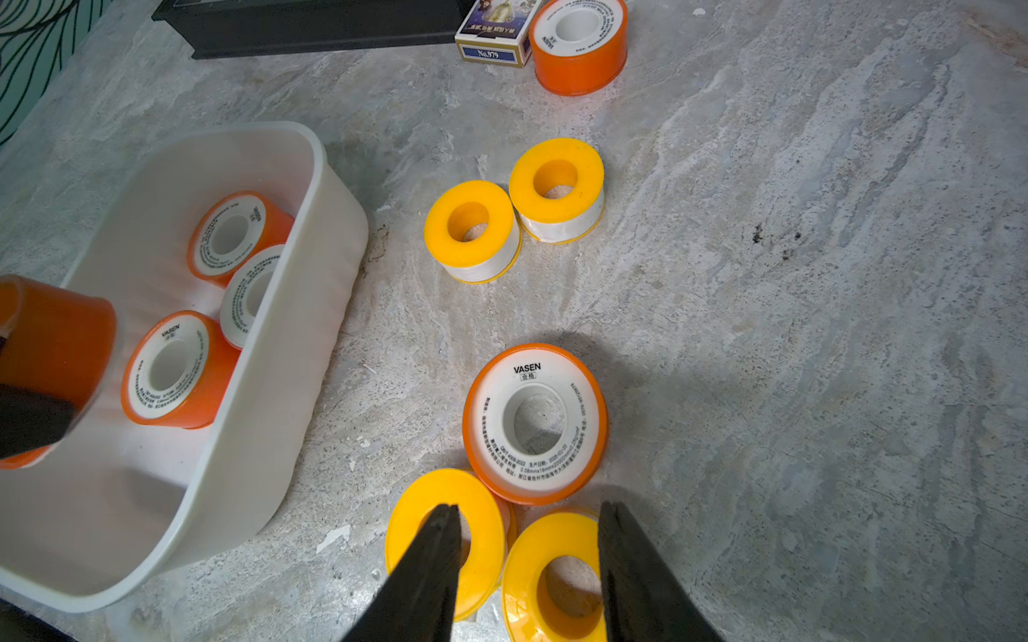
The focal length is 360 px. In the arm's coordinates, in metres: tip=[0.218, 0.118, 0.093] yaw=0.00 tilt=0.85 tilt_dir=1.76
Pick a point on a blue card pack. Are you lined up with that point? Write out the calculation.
Blue card pack: at (496, 33)
Going straight down, the gripper lands at: (554, 501)
Offset right in the picture ≈ -0.038 m
Offset up in the picture ≈ 0.301 m
Picture right, in the arm's axes = (cos(yaw), sin(yaw)) = (cos(0.00), sin(0.00)) = (1.000, 0.000)
Picture up, in the arm's axes = (-sin(yaw), cos(yaw)) = (0.000, 1.000)
Move = offset right × picture right + offset up × picture up = -0.038 × (1.000, 0.000) + 0.301 × (0.000, 1.000) = (-0.038, 0.301) m
Target = tip + move = (0.218, 0.118) + (-0.038, 0.301) = (0.180, 0.419) m
Distance to move = √((-0.038)² + 0.301²) = 0.303 m
Lined up (within 0.02 m)? 0.303 ≥ 0.02, so no
